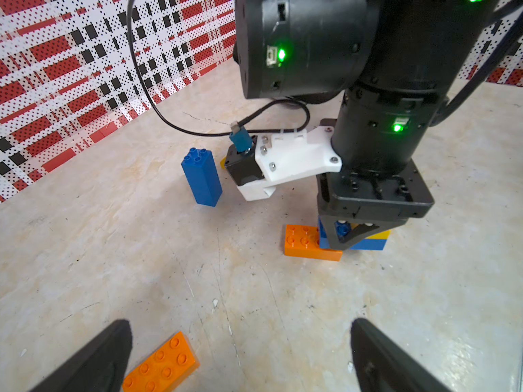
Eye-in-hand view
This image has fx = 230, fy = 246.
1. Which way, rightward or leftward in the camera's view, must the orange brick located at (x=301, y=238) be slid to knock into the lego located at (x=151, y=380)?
leftward
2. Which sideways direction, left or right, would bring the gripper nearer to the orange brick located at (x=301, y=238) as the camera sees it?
right
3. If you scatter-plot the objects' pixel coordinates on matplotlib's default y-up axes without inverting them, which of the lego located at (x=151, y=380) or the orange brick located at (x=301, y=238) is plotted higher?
the lego
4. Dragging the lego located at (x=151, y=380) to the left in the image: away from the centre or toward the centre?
away from the centre
